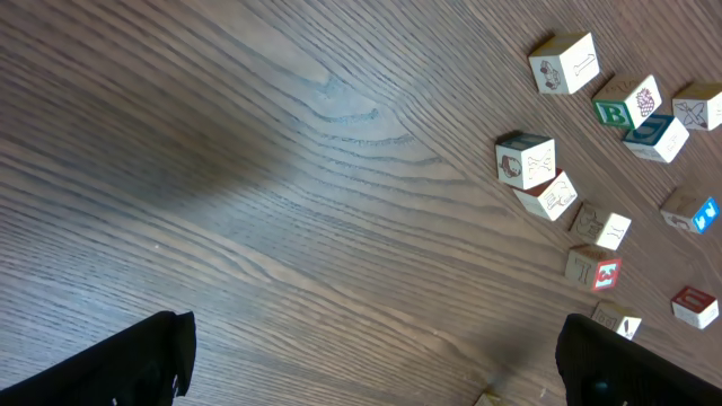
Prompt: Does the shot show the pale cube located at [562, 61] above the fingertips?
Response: yes

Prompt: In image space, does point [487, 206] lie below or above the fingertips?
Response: above

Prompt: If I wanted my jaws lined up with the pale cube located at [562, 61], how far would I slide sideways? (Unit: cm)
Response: right: 13.7

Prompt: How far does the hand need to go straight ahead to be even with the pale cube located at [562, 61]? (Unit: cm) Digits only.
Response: 19.6

